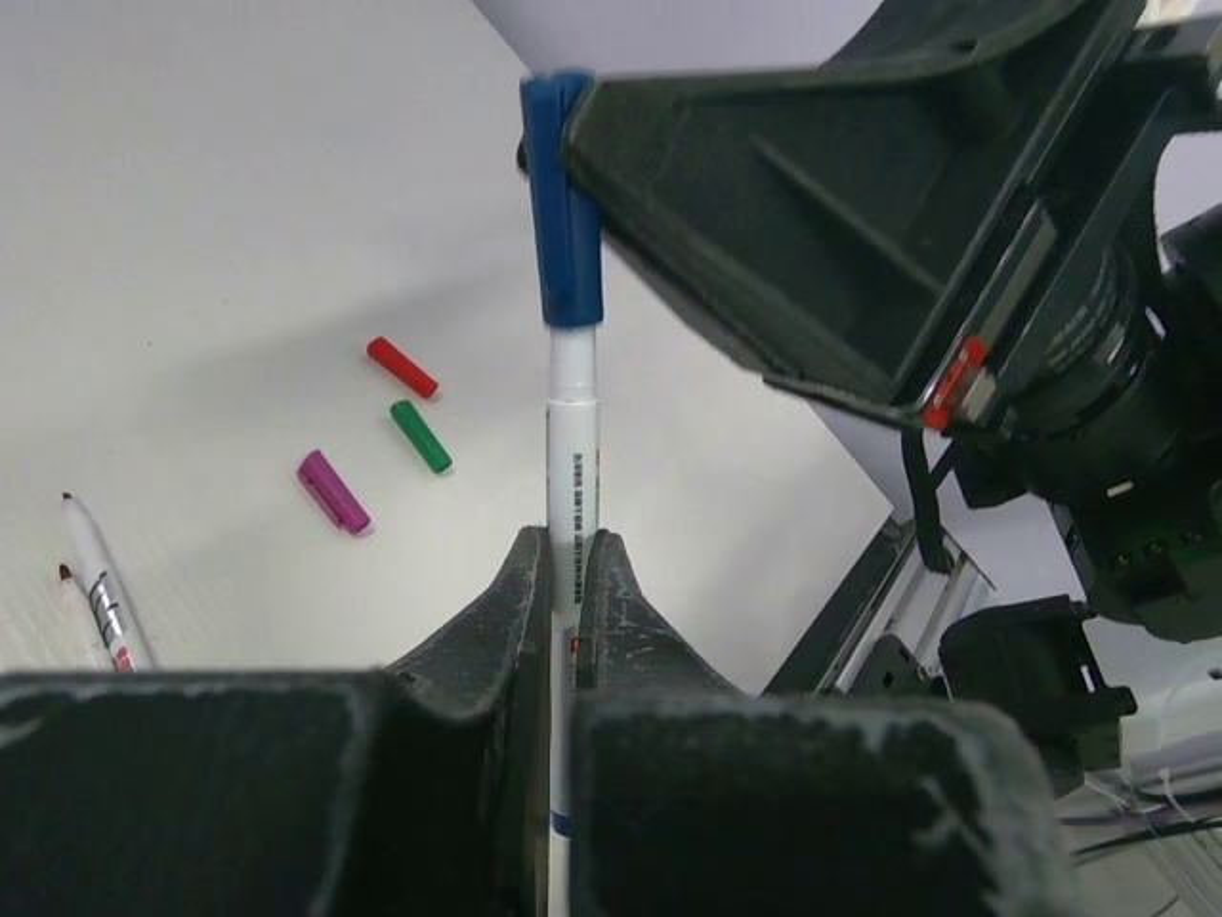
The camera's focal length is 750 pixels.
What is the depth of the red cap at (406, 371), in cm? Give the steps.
Real size ≈ 4.3 cm
Edge pixels: (371, 342), (434, 395)
Size in the image = sqrt((434 - 371)^2 + (395 - 342)^2) = 82 px
Distance = focal length * real size / size in the image = 750 * 4.3 / 82 = 39.3 cm
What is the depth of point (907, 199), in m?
0.147
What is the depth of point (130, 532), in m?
0.285
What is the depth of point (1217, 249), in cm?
18.7
